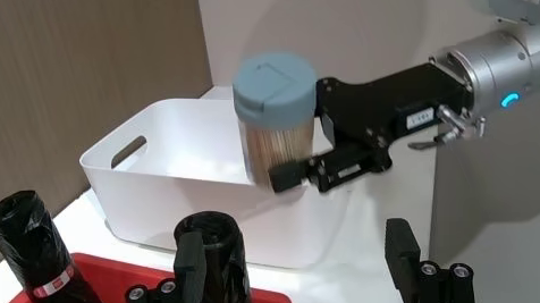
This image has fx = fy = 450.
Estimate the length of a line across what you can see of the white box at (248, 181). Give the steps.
Real size: about 34.3 cm
Edges: (82, 155), (349, 198)
Apparent size = sqrt((349 - 82)^2 + (198 - 155)^2) = 270 px
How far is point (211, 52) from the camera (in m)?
0.983
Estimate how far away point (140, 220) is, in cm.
52.5
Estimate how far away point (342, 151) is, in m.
0.279
